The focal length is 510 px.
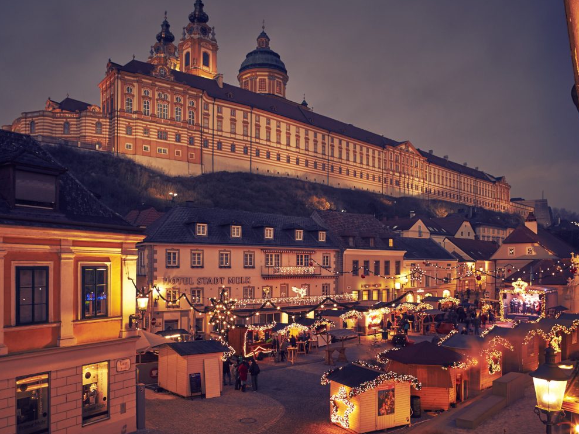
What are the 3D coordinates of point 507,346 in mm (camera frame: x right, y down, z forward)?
(10688, 6351, 25647)

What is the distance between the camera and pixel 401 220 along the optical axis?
77.2 metres

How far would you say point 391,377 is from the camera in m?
18.4

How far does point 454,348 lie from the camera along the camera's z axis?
2290 cm

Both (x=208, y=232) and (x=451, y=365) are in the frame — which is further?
(x=208, y=232)

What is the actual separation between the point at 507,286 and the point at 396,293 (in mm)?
11794

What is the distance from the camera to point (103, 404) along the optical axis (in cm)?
1690

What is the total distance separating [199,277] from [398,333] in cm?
1456

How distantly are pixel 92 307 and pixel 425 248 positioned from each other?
163 ft

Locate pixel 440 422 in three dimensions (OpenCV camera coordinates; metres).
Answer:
(5.28, 7.21, 18.28)

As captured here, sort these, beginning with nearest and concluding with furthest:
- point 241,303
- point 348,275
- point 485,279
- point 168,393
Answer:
point 168,393 → point 241,303 → point 348,275 → point 485,279

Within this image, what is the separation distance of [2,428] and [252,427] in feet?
26.2

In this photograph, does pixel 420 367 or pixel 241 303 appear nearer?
pixel 420 367

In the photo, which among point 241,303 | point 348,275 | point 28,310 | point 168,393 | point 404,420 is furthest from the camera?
point 348,275

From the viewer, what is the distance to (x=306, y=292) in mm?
44362

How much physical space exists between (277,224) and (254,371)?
23017 millimetres

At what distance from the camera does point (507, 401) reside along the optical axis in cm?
2069

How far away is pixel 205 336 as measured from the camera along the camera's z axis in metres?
35.1

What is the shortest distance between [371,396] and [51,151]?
2816 inches

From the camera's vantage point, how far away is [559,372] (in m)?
7.87

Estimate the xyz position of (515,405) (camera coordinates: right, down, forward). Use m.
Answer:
(9.03, 7.53, 20.98)

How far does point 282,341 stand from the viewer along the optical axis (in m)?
31.6

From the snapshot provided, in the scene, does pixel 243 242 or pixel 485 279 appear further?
pixel 485 279
